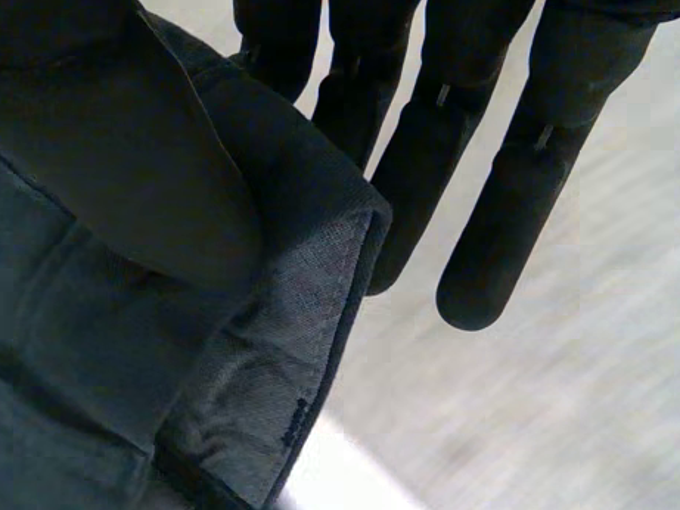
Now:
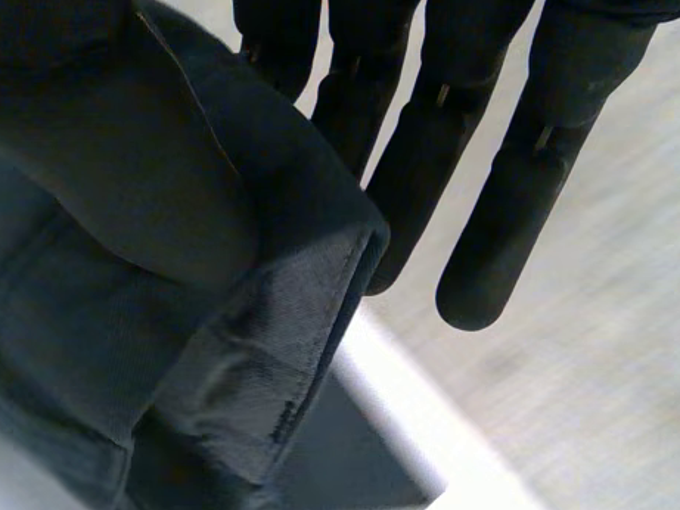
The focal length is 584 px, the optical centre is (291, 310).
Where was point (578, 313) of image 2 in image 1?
[529, 392]
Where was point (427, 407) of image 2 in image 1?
[387, 502]
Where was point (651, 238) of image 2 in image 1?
[590, 311]
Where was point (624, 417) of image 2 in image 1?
[589, 499]
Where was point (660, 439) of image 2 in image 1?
out of view
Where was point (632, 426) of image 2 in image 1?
[598, 508]
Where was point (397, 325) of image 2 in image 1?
[349, 416]
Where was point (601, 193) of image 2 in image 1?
[535, 270]
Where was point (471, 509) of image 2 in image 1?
out of view
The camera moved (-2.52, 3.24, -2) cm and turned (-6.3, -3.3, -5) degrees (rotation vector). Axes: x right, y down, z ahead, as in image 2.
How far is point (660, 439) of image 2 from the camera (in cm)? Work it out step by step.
In image 1: out of view, so can't triangulate
Estimated depth ≈ 47.4 cm
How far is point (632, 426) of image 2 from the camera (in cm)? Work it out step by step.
In image 1: (598, 508)
Lens distortion: small
Corrected for the turn = (598, 508) rotated by (6.3, 3.3, 5) degrees = (615, 471)
Parallax in y = 471 − 426 = 45 px
Pixels from centre = 471 − 310 = 161 px
Depth = (focal length × move down − pixels from centre × move ahead) ÷ parallax = (584 × 3.24 − 161 × (-2)) ÷ 45 = (1892.16 − (-322)) ÷ 45 = 2214.16 ÷ 45 = 49.2 cm
